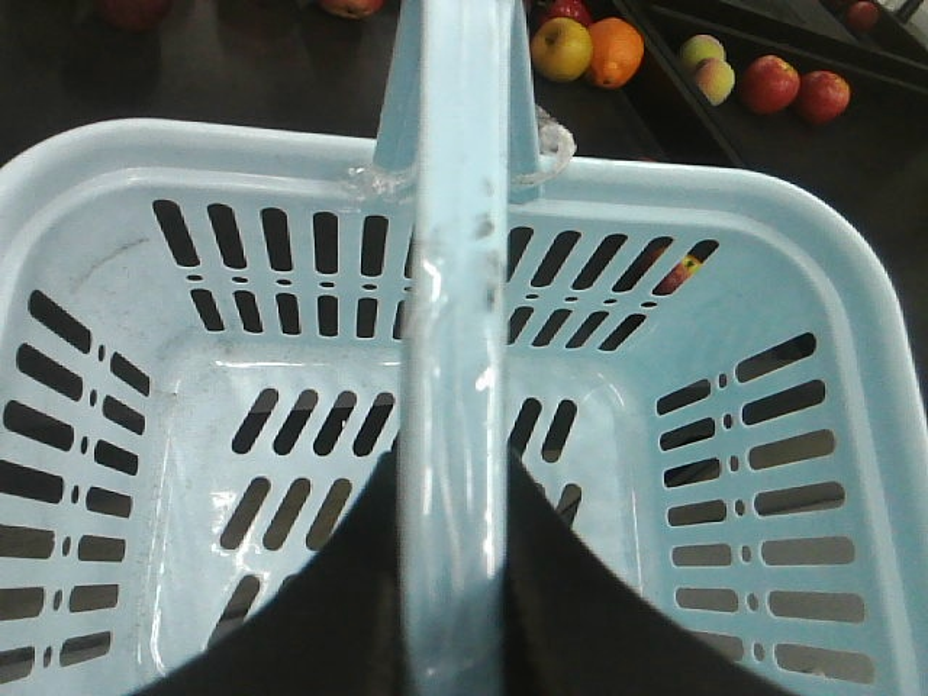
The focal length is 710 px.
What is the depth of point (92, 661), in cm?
24.0
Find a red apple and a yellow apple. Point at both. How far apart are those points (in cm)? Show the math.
Red apple: at (769, 83), depth ≈ 124.7 cm
Yellow apple: at (561, 44), depth ≈ 98.6 cm
Offset in the image plane ≈ 40.1 cm
Depth offset = 124.7 - 98.6 = 26.1 cm
Total distance = √(offset in the image plane² + depth offset²) = √(40.1² + 26.1²) = 47.8 cm
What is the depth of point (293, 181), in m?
0.222
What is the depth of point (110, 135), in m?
0.203
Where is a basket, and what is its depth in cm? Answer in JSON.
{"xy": [719, 419], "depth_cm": 27.7}
